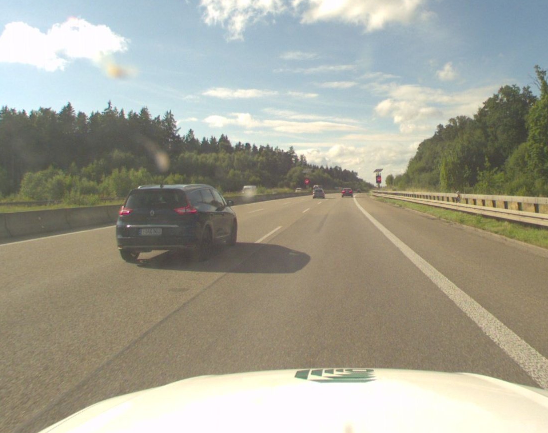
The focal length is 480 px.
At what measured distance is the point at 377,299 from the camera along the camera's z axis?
650 cm

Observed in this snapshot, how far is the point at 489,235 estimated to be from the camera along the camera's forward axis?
14783mm

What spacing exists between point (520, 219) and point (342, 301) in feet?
32.5

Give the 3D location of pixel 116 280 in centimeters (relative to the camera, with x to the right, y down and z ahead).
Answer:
(-257, 103, 854)

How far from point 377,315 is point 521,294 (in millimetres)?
2334

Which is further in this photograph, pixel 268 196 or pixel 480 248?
pixel 268 196

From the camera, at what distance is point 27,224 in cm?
1794

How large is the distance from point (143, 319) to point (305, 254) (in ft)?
18.7

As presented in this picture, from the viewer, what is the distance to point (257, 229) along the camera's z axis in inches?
734

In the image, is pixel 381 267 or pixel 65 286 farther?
pixel 381 267

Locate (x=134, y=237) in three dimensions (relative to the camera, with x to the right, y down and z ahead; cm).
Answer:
(-229, 33, 848)

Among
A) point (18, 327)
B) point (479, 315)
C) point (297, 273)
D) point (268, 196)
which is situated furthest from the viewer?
point (268, 196)

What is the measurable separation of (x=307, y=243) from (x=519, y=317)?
334 inches

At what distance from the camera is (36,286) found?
27.5ft

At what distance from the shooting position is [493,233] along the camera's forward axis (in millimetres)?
14753

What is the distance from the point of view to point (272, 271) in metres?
9.05

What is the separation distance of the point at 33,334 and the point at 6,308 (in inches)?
62.1

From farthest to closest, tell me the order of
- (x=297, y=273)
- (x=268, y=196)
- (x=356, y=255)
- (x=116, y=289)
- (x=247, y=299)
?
(x=268, y=196), (x=356, y=255), (x=297, y=273), (x=116, y=289), (x=247, y=299)

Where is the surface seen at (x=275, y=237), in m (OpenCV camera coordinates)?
(0.13, 0.63, 15.46)

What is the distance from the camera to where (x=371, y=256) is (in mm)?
10501

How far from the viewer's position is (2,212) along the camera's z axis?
17138mm

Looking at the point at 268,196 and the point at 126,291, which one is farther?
the point at 268,196

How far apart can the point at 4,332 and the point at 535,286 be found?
6996 mm
